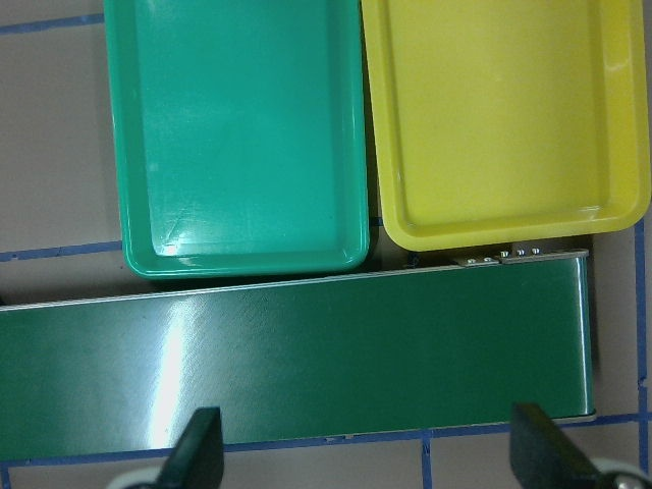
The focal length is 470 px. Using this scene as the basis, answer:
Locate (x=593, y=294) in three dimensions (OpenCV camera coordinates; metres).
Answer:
(0.282, 0.053, 0.502)

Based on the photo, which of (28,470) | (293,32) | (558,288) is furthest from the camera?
(28,470)

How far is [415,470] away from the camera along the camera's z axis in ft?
1.73

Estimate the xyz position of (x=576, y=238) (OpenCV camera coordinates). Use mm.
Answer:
(260, -6, 496)

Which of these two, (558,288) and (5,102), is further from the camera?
(5,102)

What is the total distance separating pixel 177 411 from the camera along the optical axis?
0.45m

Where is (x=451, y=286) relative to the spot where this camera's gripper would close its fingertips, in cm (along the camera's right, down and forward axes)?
(10.1, -1.9, 27.4)

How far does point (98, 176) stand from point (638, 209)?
0.55 meters

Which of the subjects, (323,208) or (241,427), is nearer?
(241,427)

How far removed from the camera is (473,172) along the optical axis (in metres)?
0.49

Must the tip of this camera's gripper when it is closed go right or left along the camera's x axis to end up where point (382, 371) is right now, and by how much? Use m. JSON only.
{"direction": "right", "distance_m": 0.039}

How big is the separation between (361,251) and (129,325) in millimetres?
233

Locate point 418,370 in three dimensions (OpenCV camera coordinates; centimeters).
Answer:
(8.4, 11.7, 44.3)

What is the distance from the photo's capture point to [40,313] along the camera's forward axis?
0.45 meters

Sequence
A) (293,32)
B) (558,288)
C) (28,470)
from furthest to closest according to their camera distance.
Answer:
1. (28,470)
2. (293,32)
3. (558,288)

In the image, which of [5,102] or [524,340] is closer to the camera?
[524,340]

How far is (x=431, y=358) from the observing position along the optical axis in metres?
0.44

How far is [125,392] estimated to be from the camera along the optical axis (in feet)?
1.49

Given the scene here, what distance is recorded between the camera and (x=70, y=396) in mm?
456

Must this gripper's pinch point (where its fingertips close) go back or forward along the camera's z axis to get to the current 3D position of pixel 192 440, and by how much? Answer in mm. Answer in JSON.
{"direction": "back", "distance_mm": 37}

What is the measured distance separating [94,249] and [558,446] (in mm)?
505

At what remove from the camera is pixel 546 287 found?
433 millimetres

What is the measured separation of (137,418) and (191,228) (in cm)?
19.4

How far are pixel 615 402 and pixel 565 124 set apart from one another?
305 mm

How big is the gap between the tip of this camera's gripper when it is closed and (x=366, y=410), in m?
0.30

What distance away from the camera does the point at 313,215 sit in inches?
19.70

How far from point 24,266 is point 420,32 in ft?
1.61
